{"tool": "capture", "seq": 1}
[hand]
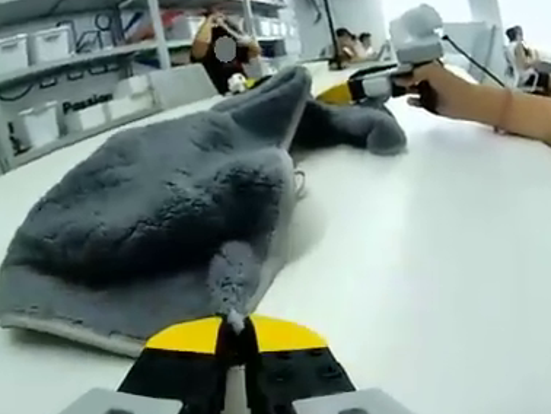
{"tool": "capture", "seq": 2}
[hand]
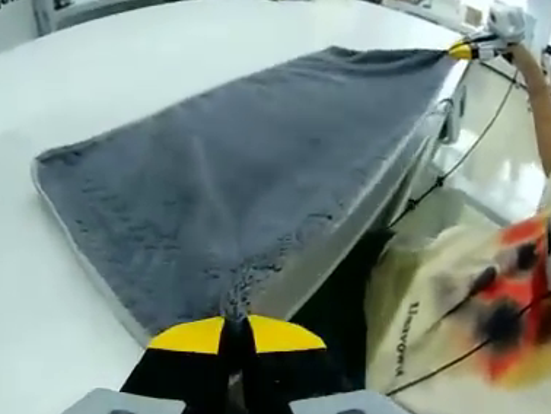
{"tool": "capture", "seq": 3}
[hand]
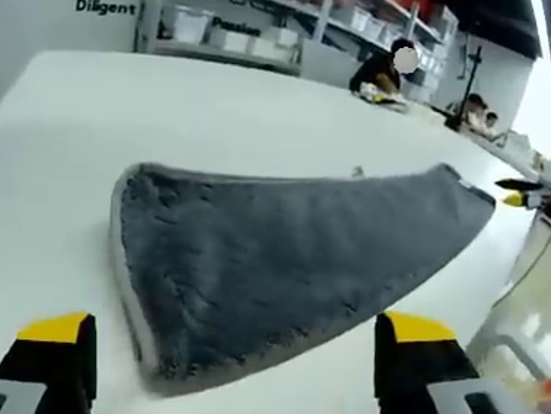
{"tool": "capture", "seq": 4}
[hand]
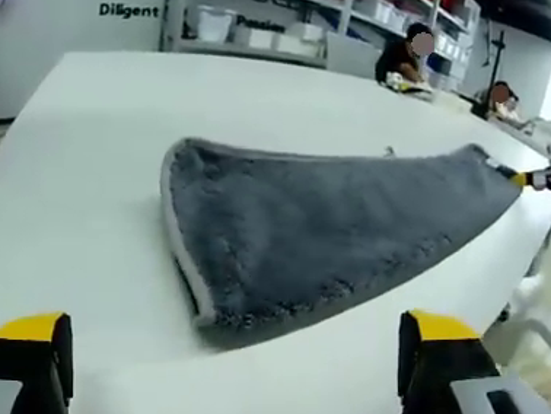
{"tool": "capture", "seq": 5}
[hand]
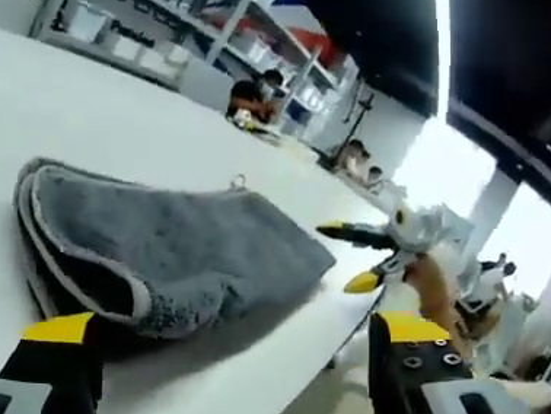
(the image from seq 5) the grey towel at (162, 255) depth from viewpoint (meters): 0.22
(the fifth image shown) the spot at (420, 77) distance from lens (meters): 4.55
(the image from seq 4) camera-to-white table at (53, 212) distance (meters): 0.19
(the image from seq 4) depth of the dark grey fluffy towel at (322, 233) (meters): 0.24
